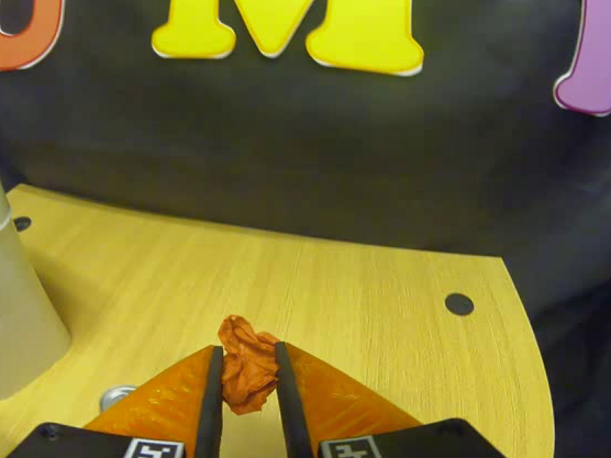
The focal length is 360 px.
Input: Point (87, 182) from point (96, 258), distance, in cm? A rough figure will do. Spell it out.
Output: Eighteen centimetres
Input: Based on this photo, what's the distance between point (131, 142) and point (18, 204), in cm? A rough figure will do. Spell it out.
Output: Thirty-eight centimetres
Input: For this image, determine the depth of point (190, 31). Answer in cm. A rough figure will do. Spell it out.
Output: Thirty-seven centimetres
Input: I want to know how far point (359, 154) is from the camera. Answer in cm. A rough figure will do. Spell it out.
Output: Forty-nine centimetres
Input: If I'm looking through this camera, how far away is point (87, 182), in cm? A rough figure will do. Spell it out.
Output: Fifty-seven centimetres
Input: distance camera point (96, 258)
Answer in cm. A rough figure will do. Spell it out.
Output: Fifty-two centimetres
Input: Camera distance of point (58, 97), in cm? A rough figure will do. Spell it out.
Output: Forty-three centimetres
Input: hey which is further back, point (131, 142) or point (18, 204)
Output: Point (18, 204)
